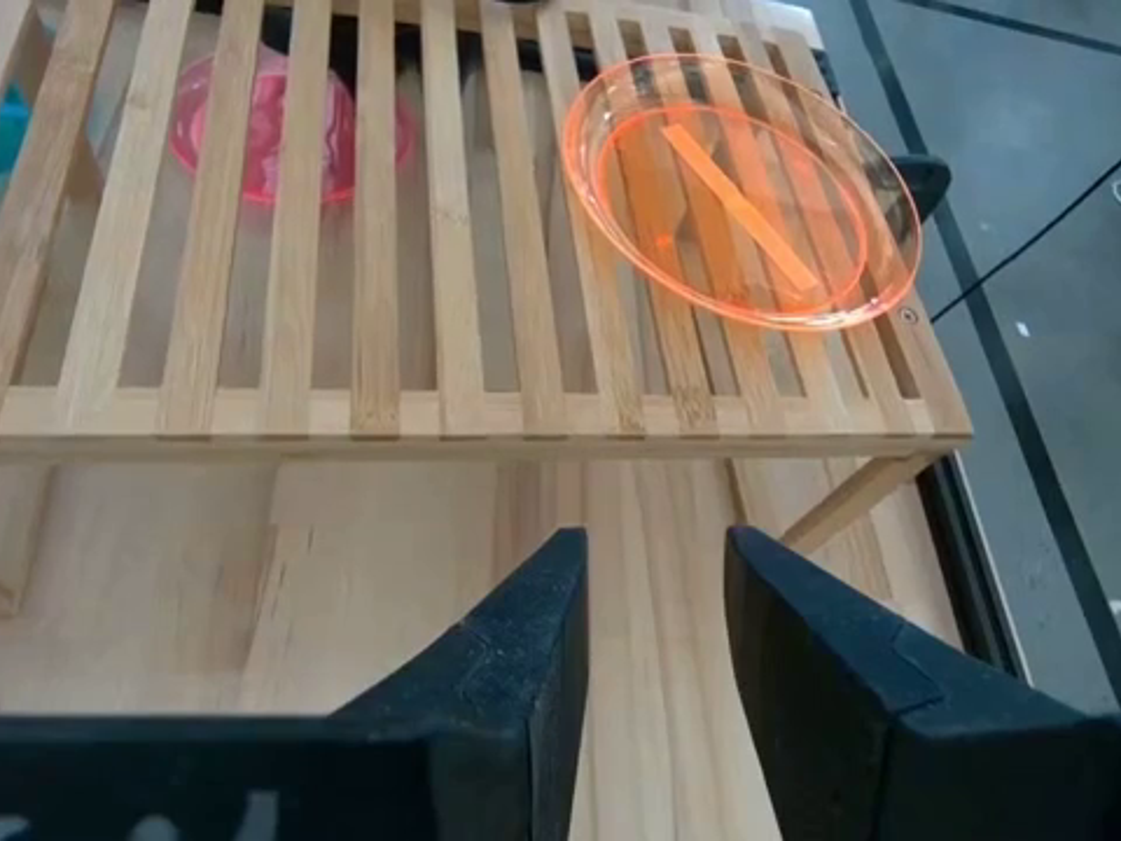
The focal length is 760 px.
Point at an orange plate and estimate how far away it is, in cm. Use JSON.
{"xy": [741, 190], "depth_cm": 32.3}
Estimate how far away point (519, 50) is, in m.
0.359
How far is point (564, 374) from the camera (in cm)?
27.5
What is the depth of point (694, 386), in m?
0.275
